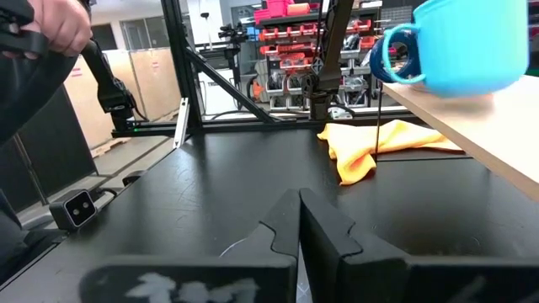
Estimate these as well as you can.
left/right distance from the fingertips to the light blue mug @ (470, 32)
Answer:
173 millimetres right
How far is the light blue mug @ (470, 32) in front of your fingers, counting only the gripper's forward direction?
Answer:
177 millimetres
